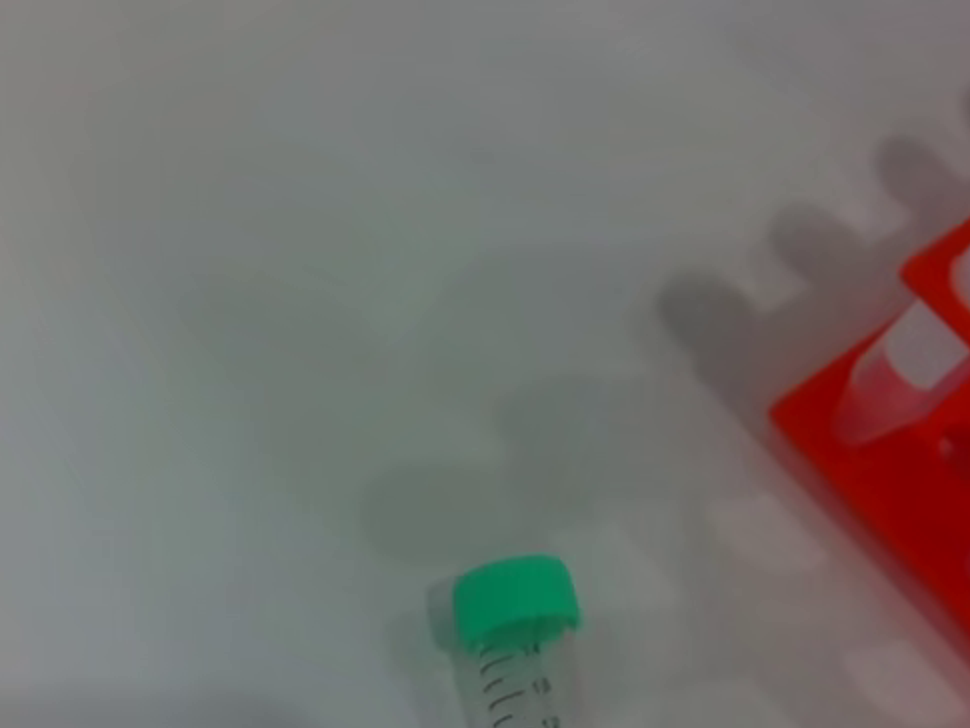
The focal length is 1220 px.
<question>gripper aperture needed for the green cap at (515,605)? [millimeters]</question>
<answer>19</answer>
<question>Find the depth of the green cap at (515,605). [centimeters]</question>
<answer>19.2</answer>
